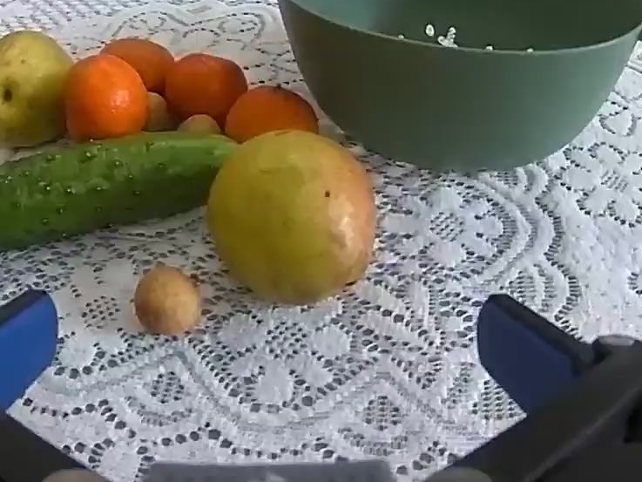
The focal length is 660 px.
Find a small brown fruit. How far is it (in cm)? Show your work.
Location: (165, 296)
Edges: (167, 267), (167, 335)
Size in pixels = 335 - 267 = 68 px
Physical size ~ 2.5 cm
Depth = focal length * physical size / size in pixels = 660 * 2.5 / 68 = 24.3 cm
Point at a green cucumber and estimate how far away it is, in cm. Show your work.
Location: (68, 190)
Edges: (61, 146), (81, 233)
Size in pixels = sqrt((81 - 61)**2 + (233 - 146)**2) = 89 px
Physical size ~ 3.9 cm
Depth = focal length * physical size / size in pixels = 660 * 3.9 / 89 = 28.9 cm
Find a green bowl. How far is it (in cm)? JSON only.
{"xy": [542, 21], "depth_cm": 37.8}
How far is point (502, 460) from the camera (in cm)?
6.0
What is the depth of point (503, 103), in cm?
25.6
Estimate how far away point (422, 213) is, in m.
0.292
